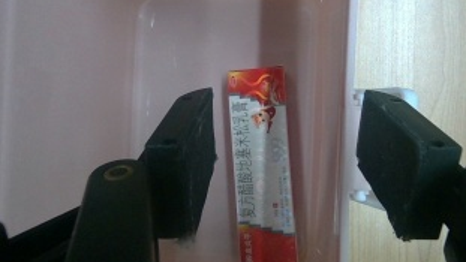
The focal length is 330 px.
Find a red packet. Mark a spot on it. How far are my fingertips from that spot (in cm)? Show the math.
Where the fingertips would meet: at (285, 126), depth: about 11.4 cm
Red packet: at (256, 87), depth: about 22.9 cm
Forward = object depth - fingertip depth = 22.9 - 11.4 = 11.5 cm
Right of the fingertips: about -1.0 cm
Down from the fingertips: about -2.0 cm
Distance = sqrt(forward^2 + right^2 + down^2) = sqrt(11.5^2 + (-1.0)^2 + (-2.0)^2) = 11.7 cm
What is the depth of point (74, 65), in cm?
19.4
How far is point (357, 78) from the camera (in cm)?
24.7
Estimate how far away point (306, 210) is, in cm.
24.8
